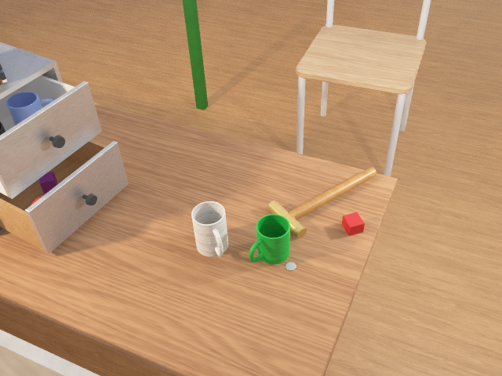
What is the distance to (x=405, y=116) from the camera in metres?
2.38

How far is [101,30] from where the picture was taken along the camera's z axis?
130.77 inches

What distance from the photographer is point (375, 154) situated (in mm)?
2316

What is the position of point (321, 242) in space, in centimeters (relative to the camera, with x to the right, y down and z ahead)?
(15.4, 12.0, 114.8)

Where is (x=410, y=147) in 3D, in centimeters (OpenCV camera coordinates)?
(71.5, -18.1, 234.3)

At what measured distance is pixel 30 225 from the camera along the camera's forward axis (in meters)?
1.10

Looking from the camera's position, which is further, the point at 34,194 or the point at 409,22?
the point at 409,22

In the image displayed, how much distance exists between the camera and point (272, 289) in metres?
1.06

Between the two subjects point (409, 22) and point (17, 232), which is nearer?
point (17, 232)

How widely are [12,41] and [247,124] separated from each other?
1747 millimetres

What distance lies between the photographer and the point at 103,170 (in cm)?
119.8

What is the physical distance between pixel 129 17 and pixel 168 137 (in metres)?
2.30

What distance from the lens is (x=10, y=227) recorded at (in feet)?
3.84

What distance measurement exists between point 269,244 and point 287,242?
0.135ft

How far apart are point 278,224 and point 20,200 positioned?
0.63 metres

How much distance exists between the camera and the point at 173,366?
94.4cm
